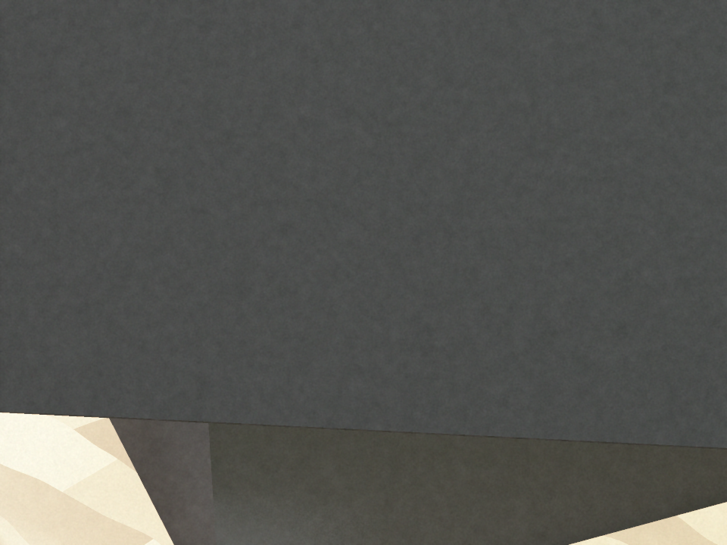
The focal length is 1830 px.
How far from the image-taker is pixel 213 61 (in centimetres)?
26.7

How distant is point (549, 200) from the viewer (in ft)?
0.893

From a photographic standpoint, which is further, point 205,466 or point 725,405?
point 205,466

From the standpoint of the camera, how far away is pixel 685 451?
0.452m

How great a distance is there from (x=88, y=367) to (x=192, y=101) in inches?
2.03

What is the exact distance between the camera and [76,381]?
29.7 centimetres

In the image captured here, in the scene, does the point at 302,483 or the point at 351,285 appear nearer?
the point at 351,285

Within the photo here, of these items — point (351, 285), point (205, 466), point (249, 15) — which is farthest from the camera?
point (205, 466)

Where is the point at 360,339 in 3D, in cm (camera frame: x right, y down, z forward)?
(-0.1, 1.1, 28.8)

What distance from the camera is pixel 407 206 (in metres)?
0.275

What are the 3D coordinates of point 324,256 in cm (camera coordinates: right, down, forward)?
(-0.6, -0.2, 28.1)

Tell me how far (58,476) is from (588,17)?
0.865 feet

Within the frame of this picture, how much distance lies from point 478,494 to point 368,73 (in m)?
0.188

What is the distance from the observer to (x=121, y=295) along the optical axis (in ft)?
0.946

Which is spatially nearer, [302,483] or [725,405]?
[725,405]

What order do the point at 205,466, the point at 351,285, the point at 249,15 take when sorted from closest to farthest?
the point at 249,15 < the point at 351,285 < the point at 205,466

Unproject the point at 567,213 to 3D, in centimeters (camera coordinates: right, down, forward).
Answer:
(3.0, -0.9, 27.3)

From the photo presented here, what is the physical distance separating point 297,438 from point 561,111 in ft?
0.518

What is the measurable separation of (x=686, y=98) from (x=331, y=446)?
169 millimetres

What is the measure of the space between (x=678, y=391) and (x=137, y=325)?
86 mm

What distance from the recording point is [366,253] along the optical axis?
28.0 cm

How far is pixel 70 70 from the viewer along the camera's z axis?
0.886 feet

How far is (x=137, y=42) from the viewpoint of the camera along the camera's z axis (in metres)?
0.267
